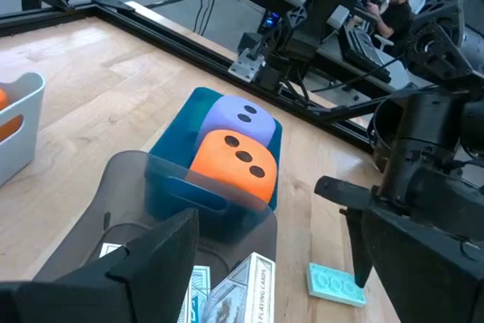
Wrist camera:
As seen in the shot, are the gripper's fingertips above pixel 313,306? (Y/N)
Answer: Y.
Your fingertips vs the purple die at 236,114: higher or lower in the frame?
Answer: In the frame, the fingertips appear lower than the purple die at 236,114.
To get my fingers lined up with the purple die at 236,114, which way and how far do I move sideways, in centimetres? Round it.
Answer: Seen from the wrist camera, the purple die at 236,114 is offset from the fingertips by 3 centimetres left.
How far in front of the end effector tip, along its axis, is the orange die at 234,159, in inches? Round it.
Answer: The forward offset of the orange die at 234,159 from the gripper's fingertips along the gripper's axis is 6 inches.
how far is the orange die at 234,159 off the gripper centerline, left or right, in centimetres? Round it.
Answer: In the left-right direction, the orange die at 234,159 is displaced from the claw by 3 centimetres left.
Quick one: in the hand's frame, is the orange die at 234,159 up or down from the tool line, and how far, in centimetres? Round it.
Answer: The up/down offset of the orange die at 234,159 from the tool axis, in the end effector's frame, is 3 centimetres down.
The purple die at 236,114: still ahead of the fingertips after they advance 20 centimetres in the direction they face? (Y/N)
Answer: Y
